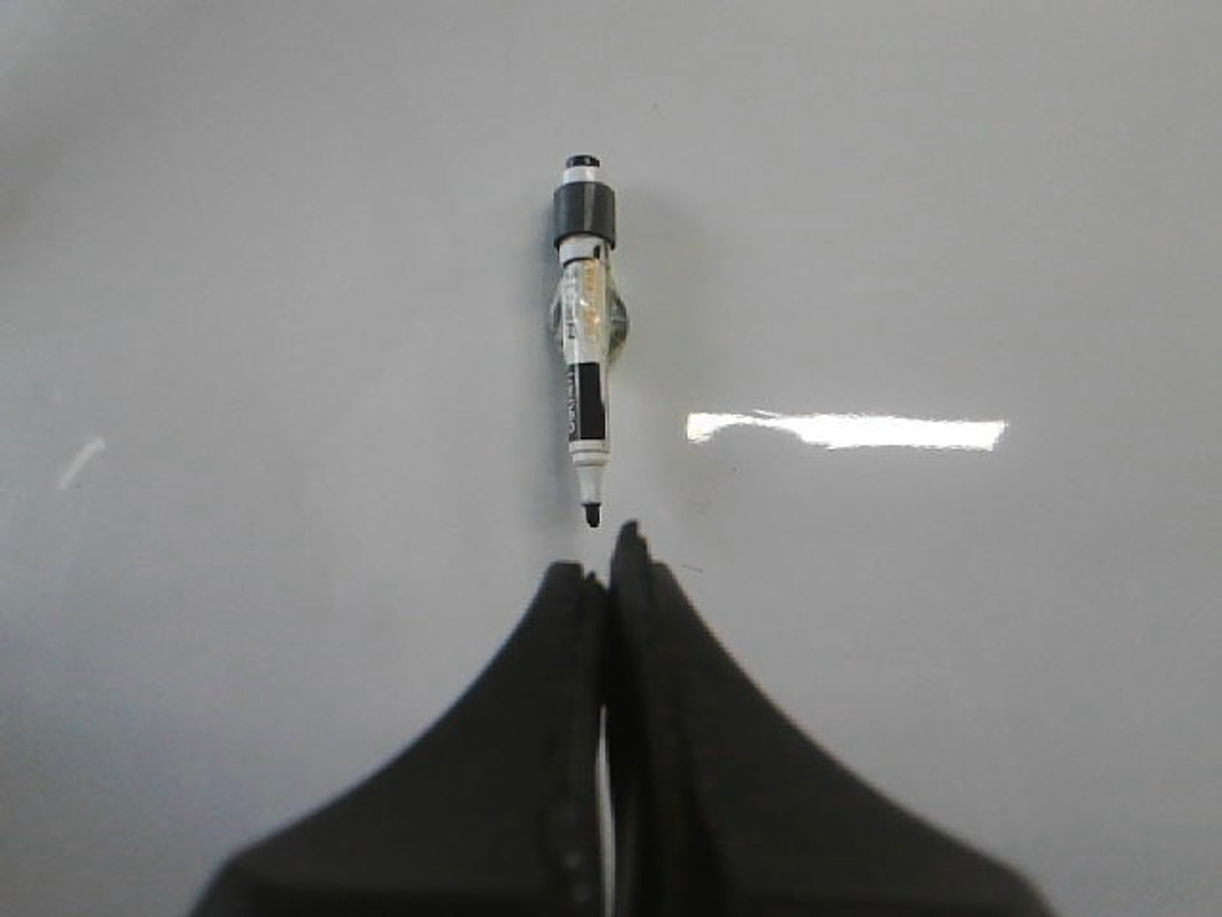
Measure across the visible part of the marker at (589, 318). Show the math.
Actual span: about 13.7 cm
Edge pixels: (589, 155), (589, 524)
Span in the image = 524 - 155 = 369 px
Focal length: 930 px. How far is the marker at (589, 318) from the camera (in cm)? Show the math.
Depth = focal length * actual span / span in the image = 930 * 13.7 / 369 = 34.5 cm
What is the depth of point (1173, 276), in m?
0.362
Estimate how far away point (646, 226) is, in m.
0.369
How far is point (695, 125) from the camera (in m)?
0.374
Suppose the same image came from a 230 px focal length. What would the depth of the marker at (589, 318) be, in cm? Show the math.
Depth = focal length * actual span / span in the image = 230 * 13.7 / 369 = 8.5 cm
